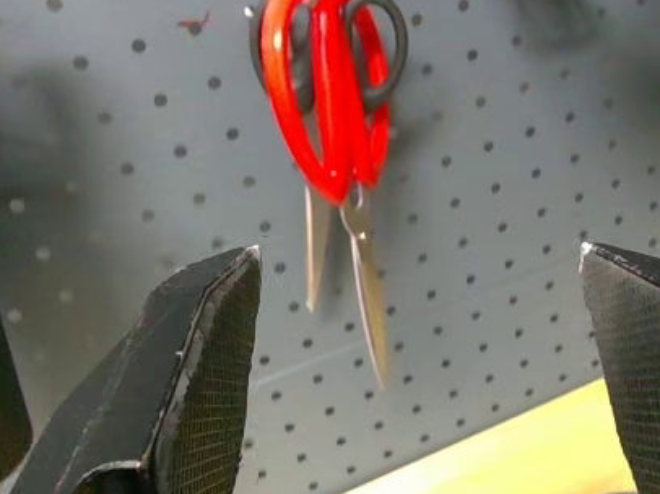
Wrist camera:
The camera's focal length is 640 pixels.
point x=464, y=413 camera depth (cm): 40.1
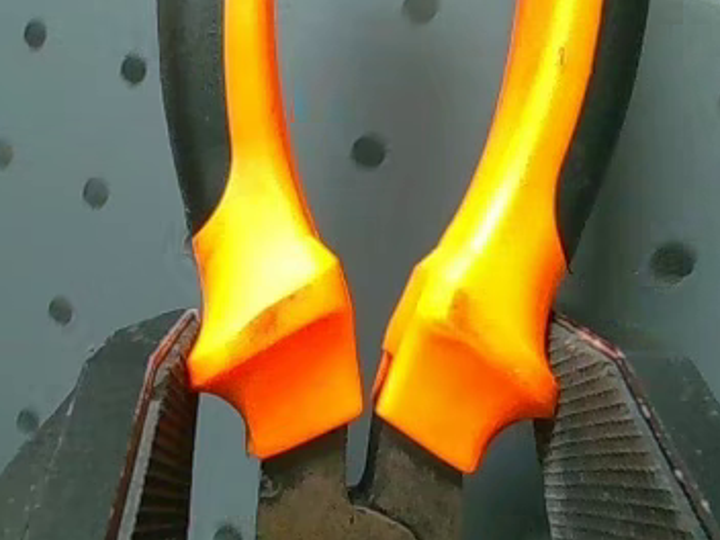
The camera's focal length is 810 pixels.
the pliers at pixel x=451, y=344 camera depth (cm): 8.5
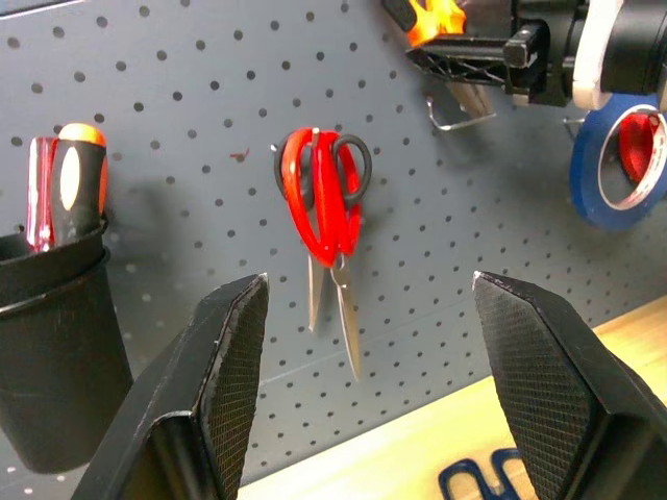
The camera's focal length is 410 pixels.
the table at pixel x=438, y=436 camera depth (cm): 37.1
